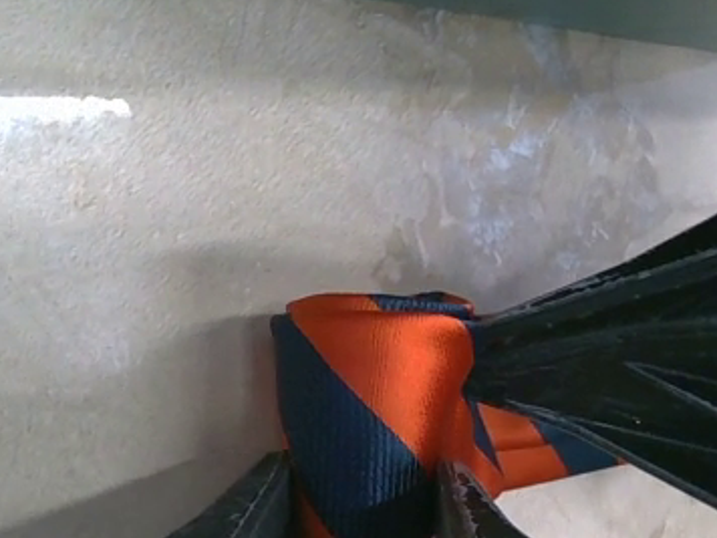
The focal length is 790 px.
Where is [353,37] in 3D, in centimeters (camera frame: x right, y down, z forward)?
(-0.1, -5.1, 18.1)

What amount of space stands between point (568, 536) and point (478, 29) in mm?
151

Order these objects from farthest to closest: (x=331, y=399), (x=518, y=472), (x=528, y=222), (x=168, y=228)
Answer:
(x=528, y=222) → (x=518, y=472) → (x=168, y=228) → (x=331, y=399)

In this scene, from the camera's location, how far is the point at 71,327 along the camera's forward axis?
14.1 cm

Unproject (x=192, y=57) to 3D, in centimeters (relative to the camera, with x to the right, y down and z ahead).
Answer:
(-3.1, -4.0, 15.6)

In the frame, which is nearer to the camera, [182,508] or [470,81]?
[182,508]

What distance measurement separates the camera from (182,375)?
15.4 centimetres

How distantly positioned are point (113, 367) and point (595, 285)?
0.095 m

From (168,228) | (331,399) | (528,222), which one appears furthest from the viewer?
(528,222)

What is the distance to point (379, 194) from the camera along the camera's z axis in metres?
0.186

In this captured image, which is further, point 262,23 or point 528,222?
point 528,222

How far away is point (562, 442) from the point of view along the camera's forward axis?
8.10 inches

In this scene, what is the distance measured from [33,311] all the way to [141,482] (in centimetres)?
3.8

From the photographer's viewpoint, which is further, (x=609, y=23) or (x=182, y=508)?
(x=609, y=23)

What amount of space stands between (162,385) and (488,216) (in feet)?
0.325

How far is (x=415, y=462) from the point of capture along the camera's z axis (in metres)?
0.130

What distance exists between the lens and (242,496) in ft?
0.378

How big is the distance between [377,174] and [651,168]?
4.68 inches

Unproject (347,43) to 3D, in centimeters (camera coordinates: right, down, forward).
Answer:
(-0.2, -5.0, 18.0)

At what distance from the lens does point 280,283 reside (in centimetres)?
16.9

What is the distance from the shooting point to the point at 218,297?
0.160 metres

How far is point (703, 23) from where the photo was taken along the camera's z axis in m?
0.215

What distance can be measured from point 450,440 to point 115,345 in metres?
0.064
